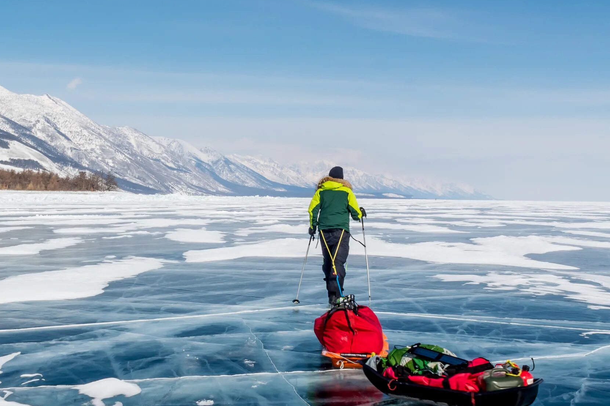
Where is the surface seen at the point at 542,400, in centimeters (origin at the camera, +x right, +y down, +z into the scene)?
(209, 176, 627)

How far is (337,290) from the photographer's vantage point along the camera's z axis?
904 centimetres

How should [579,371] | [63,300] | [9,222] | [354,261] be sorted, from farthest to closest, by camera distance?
[9,222]
[354,261]
[63,300]
[579,371]

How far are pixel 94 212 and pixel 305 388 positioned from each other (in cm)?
3102

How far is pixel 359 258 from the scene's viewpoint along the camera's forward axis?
56.1ft

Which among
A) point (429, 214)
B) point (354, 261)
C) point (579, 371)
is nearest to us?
point (579, 371)

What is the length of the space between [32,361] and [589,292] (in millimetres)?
9787

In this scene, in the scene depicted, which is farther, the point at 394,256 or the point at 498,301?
the point at 394,256

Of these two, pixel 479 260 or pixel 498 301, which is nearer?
pixel 498 301

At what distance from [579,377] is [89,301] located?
6.79 m

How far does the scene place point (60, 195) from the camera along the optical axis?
209 feet

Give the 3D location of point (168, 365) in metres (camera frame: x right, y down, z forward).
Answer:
(-1.48, 1.74, 6.79)

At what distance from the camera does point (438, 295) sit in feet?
37.9

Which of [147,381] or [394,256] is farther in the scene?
[394,256]

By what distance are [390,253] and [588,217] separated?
97.1 ft

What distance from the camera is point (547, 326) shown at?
9.31 metres

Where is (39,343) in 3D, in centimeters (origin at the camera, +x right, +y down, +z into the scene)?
(-317, 169, 731)

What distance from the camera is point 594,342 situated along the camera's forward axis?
858cm

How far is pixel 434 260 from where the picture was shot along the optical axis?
1673 centimetres

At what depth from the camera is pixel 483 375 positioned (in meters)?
5.57

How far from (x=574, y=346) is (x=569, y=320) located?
1598mm

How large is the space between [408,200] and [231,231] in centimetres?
5982

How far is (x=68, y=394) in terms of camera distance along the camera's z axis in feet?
18.6
